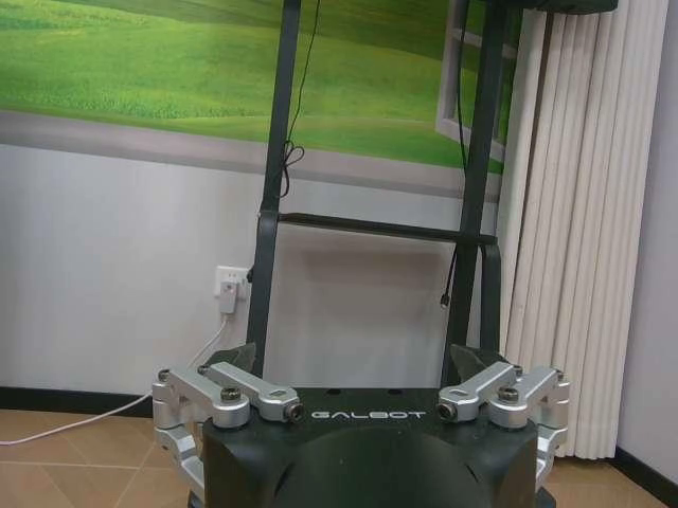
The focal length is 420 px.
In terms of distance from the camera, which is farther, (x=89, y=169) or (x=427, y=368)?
(x=427, y=368)

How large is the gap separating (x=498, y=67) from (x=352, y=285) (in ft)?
2.27

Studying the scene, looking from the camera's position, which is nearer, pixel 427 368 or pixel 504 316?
pixel 504 316

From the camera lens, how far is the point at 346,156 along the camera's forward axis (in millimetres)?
1151

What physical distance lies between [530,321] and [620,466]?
0.49 m

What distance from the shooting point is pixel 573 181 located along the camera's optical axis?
108.2 centimetres

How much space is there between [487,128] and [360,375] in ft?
2.50

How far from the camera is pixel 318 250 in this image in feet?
3.80

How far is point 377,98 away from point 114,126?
70.4 cm

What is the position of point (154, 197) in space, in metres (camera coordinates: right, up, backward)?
(-0.476, 0.160, -1.101)

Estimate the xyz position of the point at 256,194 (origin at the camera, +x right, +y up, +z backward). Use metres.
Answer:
(-0.208, 0.172, -1.132)

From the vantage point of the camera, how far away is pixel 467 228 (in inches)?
42.92

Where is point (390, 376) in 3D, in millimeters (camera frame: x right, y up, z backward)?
(167, -349, -1214)

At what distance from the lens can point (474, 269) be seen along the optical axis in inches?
42.80

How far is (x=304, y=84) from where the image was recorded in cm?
112.3

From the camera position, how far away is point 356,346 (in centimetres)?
119.5

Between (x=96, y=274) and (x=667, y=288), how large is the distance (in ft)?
4.89

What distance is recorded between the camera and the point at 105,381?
44.06 inches

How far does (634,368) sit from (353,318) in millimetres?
782

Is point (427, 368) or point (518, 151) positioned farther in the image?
point (427, 368)

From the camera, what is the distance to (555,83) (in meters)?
1.06
